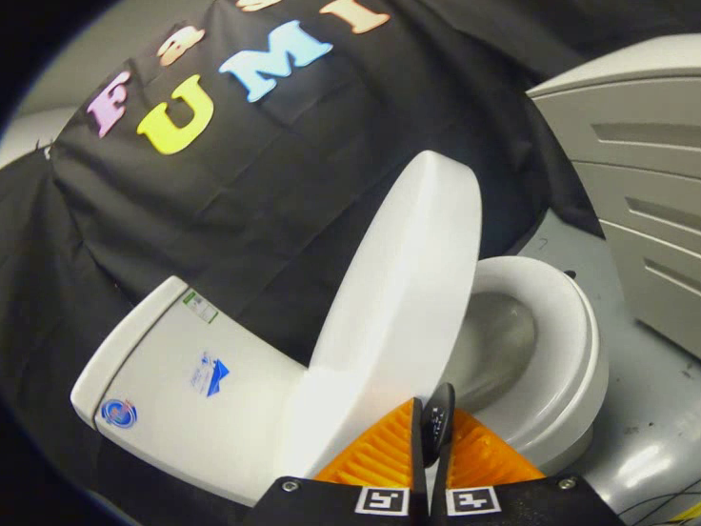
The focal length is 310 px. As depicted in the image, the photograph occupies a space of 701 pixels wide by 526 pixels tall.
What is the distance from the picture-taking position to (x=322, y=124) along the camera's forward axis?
92.8 cm

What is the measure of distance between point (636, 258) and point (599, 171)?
0.178 m

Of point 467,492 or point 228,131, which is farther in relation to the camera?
point 228,131

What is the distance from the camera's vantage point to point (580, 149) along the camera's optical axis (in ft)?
0.900

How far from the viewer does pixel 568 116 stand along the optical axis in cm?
24.7

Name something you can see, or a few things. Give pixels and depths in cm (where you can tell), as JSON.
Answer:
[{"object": "tank", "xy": [189, 387], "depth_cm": 32.3}, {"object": "seat", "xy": [555, 349]}, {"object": "toilet lid", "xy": [397, 292]}]

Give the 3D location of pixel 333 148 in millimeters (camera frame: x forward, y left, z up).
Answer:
(943, 71, 417)

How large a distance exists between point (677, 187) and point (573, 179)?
77.6cm

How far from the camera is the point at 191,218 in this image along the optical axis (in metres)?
1.014

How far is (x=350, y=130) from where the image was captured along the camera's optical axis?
3.047 feet

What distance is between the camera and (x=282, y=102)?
0.918 m

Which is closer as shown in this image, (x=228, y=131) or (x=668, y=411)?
(x=668, y=411)

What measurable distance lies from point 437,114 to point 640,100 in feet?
2.884

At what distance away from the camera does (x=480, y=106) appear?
89.5 cm

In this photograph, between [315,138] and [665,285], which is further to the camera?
[315,138]

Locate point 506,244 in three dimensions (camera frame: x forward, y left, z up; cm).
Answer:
(101.3, -55.0, 8.2)

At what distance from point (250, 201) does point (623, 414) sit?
3.833ft

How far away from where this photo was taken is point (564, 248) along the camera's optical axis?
2.378 feet
